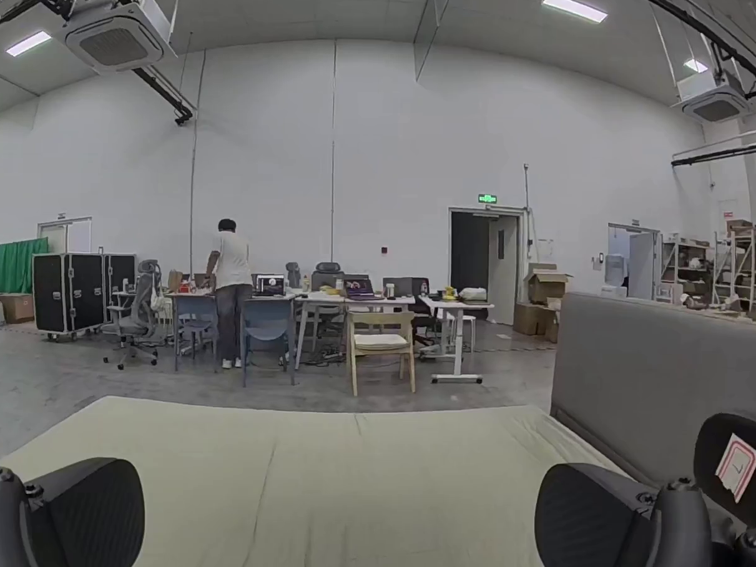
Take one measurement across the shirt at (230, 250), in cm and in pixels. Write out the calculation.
Real size ≈ 55.5 cm
Opposite edges: (229, 231), (234, 284)
Size in pixels = √((234 − 229)² + (284 − 231)²) = 53 px
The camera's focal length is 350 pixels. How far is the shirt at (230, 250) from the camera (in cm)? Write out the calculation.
Distance from the camera = focal length × real size / size in pixels = 350 × 55.5 / 53 = 366.5 cm
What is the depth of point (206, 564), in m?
0.553
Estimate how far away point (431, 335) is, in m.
4.728
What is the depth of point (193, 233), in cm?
594.6
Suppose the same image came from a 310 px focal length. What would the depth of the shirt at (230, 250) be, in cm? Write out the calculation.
Distance from the camera = focal length × real size / size in pixels = 310 × 55.5 / 53 = 324.6 cm
